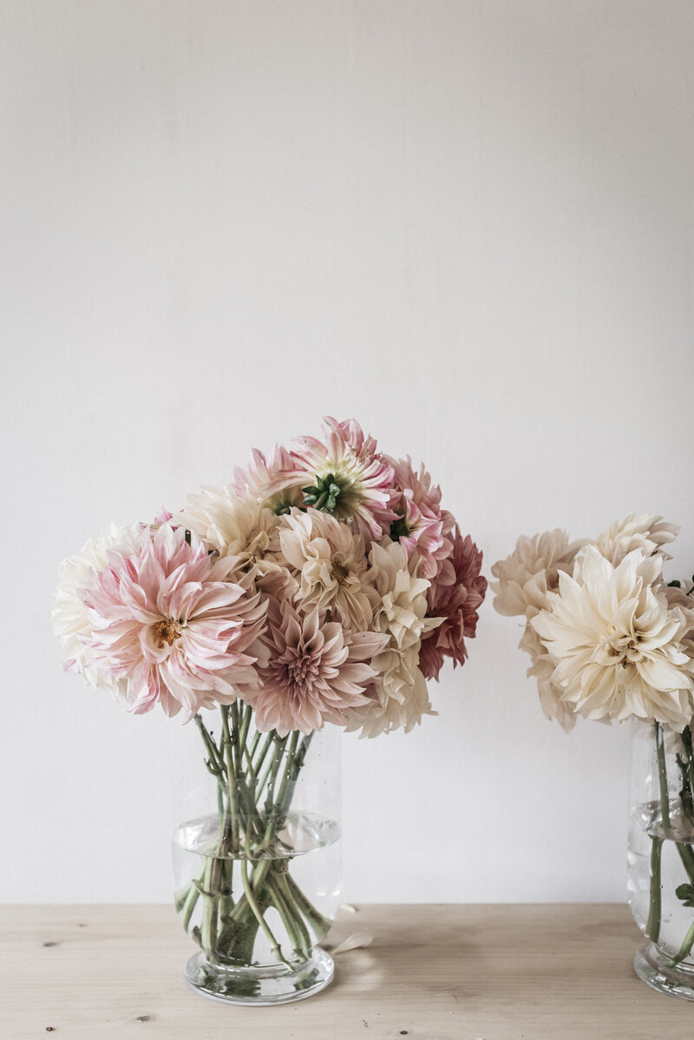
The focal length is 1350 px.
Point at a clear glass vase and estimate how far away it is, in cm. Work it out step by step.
Location: (256, 856)
Opposite edges: (250, 709), (260, 1004)
Size in the image = √((260 − 250)² + (1004 − 709)²) = 295 px
Actual size ≈ 24.1 cm
Depth = focal length × actual size / size in the image = 1350 × 24.1 / 295 = 110.3 cm
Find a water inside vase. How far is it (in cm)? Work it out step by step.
Location: (271, 885)
Opposite edges: (175, 899), (339, 877)
Size in the image = √((339 − 175)² + (899 − 877)²) = 165 px
Actual size ≈ 13.6 cm
Depth = focal length × actual size / size in the image = 1350 × 13.6 / 165 = 111.3 cm
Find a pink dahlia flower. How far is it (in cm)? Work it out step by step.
Location: (173, 625)
Opposite edges: (109, 552), (236, 696)
Size in the image = √((236 − 109)² + (696 − 552)²) = 192 px
Actual size ≈ 14.0 cm
Depth = focal length × actual size / size in the image = 1350 × 14.0 / 192 = 98.4 cm
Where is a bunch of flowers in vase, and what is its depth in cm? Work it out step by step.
Location: (275, 668)
Opposite edges: (217, 997), (329, 418)
Size in the image = √((329 − 217)² + (997 − 418)²) = 590 px
Actual size ≈ 46.0 cm
Depth = focal length × actual size / size in the image = 1350 × 46.0 / 590 = 105.3 cm
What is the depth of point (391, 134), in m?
1.28
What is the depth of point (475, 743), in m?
1.28
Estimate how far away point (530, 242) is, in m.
1.28
